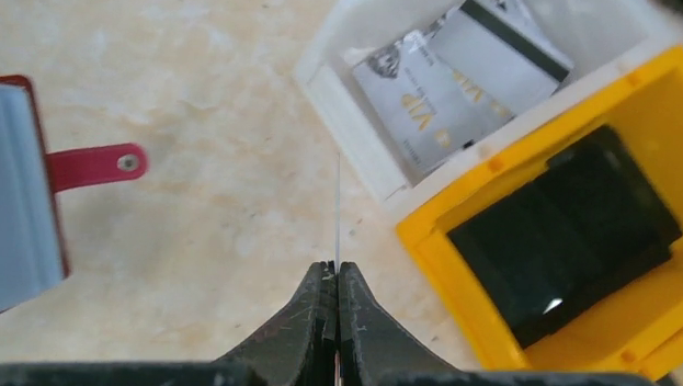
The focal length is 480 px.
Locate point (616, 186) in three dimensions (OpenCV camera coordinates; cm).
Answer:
(17.8, -0.4, 30.2)

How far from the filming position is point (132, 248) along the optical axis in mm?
321

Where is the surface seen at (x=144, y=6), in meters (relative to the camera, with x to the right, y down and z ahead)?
(-0.147, -0.139, 0.357)

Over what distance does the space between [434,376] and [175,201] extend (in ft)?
1.043

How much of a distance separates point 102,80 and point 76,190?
8.2 cm

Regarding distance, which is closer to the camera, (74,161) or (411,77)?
(74,161)

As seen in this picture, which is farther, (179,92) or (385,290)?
(179,92)

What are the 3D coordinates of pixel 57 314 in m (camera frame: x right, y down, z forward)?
(-0.190, 0.081, 0.315)

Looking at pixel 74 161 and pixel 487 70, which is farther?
pixel 487 70

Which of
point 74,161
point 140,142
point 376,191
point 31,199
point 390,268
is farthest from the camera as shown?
point 140,142

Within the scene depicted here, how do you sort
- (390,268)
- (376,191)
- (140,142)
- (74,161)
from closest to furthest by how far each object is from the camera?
(74,161)
(376,191)
(390,268)
(140,142)

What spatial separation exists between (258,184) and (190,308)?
0.307ft

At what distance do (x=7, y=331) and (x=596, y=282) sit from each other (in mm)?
387

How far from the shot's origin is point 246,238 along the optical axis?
320 mm

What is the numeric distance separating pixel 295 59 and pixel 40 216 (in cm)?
19.8

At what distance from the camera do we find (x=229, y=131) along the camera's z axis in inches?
13.19

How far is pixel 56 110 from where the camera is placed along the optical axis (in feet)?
1.125

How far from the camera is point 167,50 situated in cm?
34.9

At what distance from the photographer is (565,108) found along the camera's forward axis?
0.247 m

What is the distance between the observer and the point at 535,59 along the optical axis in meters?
0.319

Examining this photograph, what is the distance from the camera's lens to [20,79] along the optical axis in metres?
0.203

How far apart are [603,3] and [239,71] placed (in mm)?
236

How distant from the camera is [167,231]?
0.323 m
